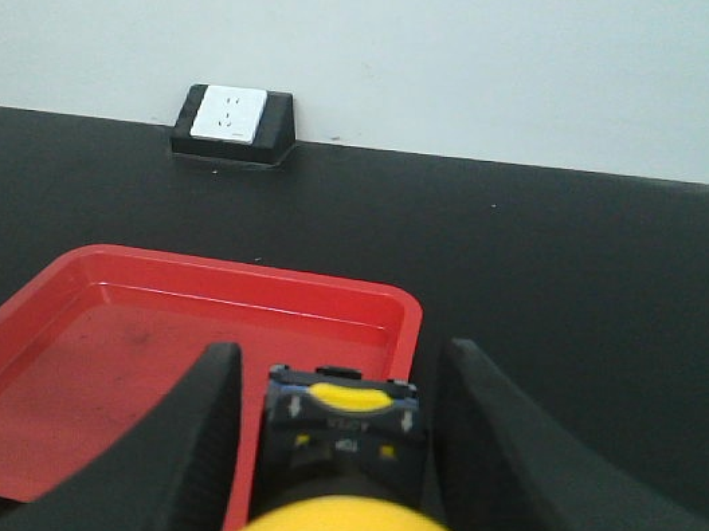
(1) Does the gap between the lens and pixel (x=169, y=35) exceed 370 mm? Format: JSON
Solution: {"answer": true}
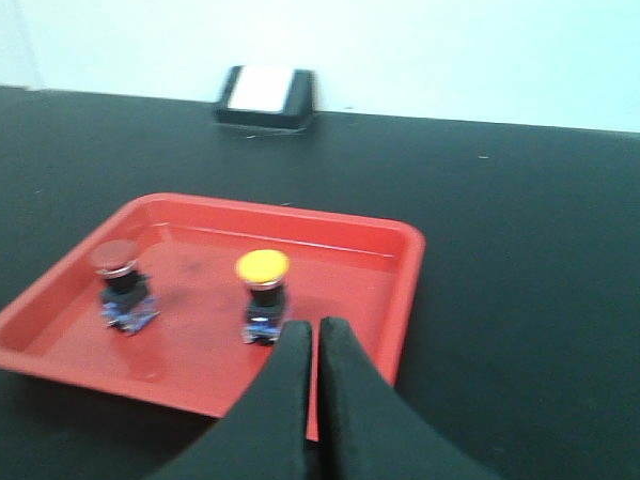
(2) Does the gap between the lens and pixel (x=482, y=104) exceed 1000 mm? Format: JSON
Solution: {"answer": false}
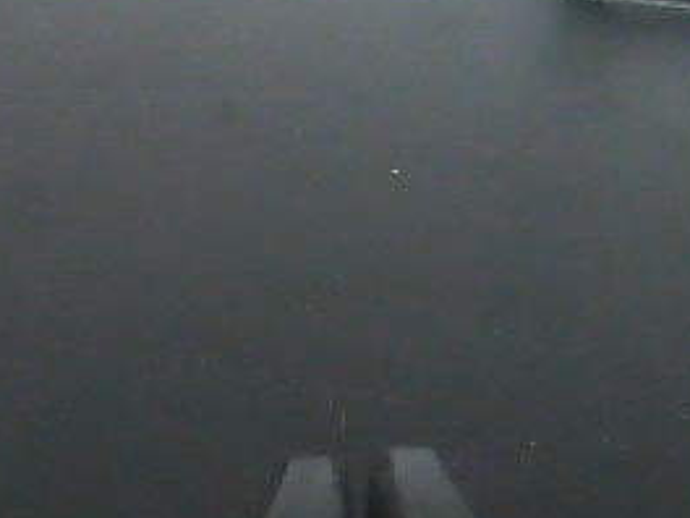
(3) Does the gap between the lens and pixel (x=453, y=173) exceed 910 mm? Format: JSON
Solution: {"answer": false}
